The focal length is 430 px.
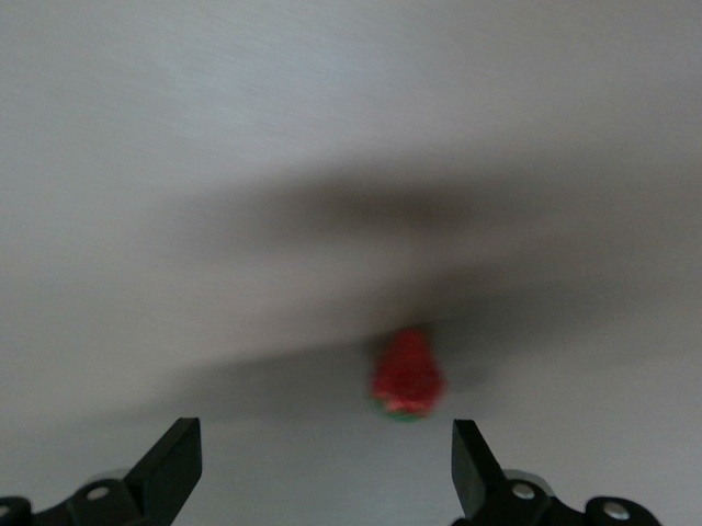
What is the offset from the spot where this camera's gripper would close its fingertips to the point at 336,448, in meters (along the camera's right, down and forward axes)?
(0.001, 0.026, 0.042)

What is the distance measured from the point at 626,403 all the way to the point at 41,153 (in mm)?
278

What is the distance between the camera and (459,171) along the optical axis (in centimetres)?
16.9

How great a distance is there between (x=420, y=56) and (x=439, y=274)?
0.086 m

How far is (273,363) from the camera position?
0.191 meters

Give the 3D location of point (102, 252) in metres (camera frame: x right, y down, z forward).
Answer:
(-0.104, -0.006, 0.175)

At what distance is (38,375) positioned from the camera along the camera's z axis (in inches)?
7.49

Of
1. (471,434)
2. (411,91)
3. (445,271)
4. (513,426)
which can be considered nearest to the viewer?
(471,434)

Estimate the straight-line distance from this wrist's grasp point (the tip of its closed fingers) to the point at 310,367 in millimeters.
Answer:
34

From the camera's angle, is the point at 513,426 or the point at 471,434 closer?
the point at 471,434

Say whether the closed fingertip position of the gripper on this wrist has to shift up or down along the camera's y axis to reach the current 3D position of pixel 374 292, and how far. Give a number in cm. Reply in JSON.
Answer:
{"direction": "up", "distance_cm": 5.2}

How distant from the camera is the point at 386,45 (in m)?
0.155

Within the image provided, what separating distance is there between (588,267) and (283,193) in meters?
0.133

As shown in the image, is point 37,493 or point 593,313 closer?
point 593,313

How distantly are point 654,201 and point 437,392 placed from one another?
4.72 inches

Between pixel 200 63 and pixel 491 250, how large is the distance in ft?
0.443

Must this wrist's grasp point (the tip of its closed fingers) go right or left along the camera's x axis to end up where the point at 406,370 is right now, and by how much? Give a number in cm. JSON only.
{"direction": "right", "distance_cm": 3.2}

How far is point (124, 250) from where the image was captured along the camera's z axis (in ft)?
0.573

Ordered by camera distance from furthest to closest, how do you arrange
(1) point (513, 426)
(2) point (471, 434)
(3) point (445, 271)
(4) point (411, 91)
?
(1) point (513, 426) > (3) point (445, 271) > (4) point (411, 91) > (2) point (471, 434)

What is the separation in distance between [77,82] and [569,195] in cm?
19.5

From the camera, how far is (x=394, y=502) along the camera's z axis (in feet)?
0.711

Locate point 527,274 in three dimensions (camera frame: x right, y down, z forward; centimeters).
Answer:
(7.4, 0.3, 18.2)

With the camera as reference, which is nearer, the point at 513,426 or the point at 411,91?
the point at 411,91

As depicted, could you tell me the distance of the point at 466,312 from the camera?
0.187m

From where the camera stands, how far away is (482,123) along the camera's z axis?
16.4 cm

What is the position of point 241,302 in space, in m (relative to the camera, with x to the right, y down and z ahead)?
(-0.048, 0.015, 0.183)

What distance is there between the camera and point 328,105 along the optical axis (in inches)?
6.31
